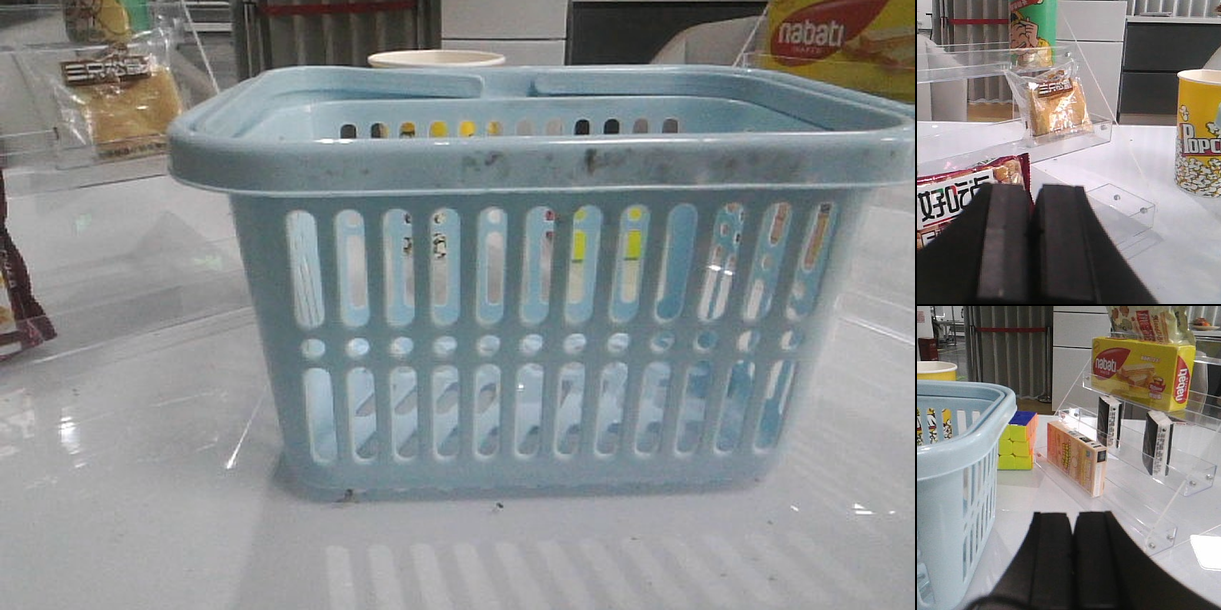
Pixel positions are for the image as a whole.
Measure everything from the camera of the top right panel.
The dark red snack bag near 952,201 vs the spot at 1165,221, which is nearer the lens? dark red snack bag near 952,201
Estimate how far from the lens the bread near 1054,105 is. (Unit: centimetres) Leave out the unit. 49.3
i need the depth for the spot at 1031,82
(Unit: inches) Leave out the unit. 18.9
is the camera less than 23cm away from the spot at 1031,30 no
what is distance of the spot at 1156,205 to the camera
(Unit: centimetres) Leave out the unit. 59.3
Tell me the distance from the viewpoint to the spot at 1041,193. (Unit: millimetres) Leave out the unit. 108
